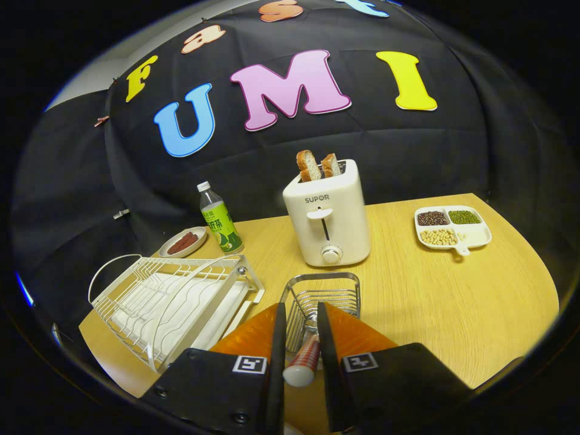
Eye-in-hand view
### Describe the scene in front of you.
A light wooden table stands before a dark cloth backdrop decorated with large colourful letters. On the table are a toaster holding bread, a drink bottle, a wire rack, a plate with reddish-brown food on it and a divided dish of beans or grains. In the foreground, your gripper's fingers are close to a metal wire basket and a red and white object.

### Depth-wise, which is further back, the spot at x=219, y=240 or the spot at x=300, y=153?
spot at x=219, y=240

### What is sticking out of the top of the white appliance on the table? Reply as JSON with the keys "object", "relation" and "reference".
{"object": "slices of bread", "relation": "in", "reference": "toaster"}

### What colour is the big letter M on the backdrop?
The letter M is pinkish purple.

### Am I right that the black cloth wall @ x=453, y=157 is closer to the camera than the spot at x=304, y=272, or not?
no

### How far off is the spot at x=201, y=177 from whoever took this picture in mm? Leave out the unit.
716

